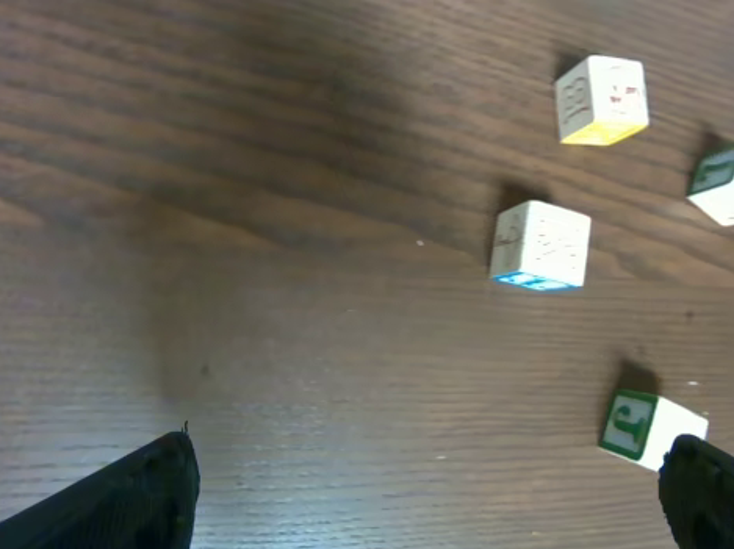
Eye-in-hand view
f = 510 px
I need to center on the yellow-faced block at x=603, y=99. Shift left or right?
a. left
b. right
b. right
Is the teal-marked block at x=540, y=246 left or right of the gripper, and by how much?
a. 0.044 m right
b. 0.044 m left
a. 0.044 m right
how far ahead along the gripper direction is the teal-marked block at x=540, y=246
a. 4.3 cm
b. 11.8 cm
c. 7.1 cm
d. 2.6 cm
b. 11.8 cm
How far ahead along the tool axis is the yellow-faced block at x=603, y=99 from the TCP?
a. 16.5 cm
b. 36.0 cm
a. 16.5 cm
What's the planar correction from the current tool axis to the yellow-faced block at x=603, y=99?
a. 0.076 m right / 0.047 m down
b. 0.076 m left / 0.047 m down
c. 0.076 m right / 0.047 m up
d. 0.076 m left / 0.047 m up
c. 0.076 m right / 0.047 m up
